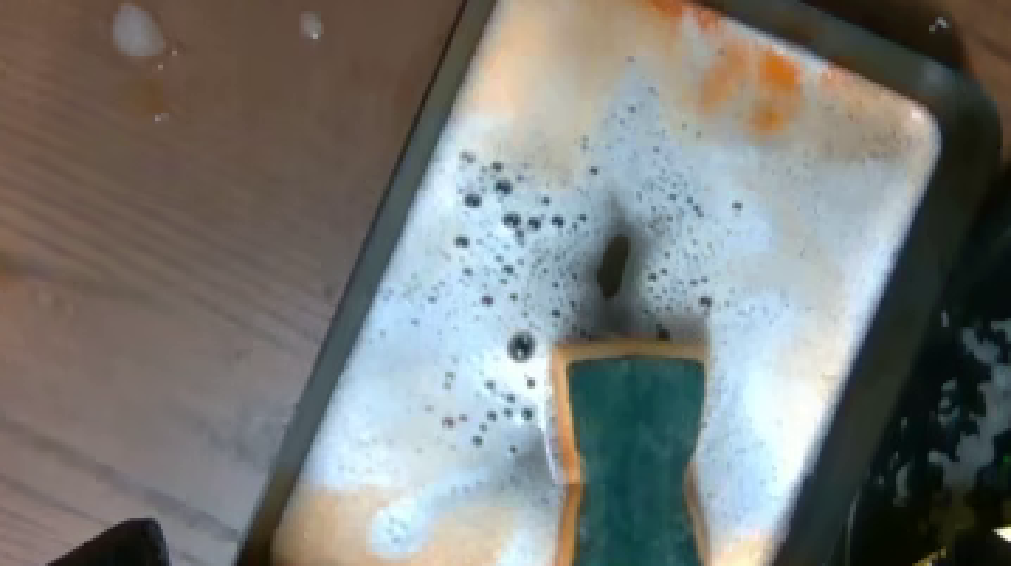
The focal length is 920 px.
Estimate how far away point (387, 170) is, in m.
0.346
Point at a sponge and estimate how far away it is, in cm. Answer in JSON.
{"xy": [632, 384], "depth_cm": 32.1}
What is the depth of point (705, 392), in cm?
32.4
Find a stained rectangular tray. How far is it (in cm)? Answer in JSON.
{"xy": [474, 302], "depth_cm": 34.0}
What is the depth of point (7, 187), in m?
0.342
